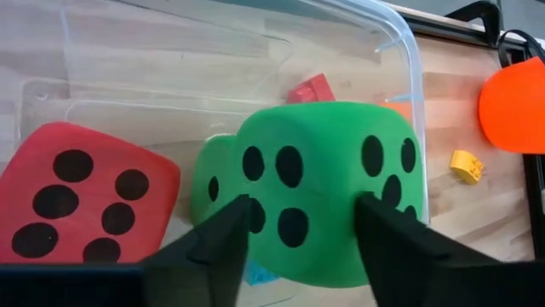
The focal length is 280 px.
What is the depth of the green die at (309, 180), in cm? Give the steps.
Physical span ≈ 7.0 cm
Edges: (309, 102), (309, 284)
Span in the image = 284 − 102 = 182 px
Depth = focal length × physical span ÷ span in the image = 280 × 7.0 ÷ 182 = 10.8 cm
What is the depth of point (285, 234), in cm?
10.7
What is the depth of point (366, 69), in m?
0.358
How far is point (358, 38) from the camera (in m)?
0.354
